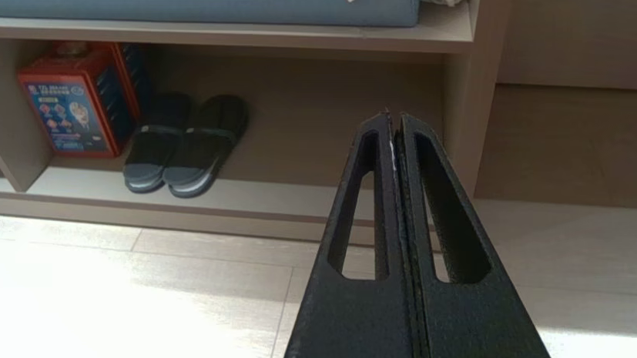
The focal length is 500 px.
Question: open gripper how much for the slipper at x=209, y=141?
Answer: Probably around 10 centimeters.

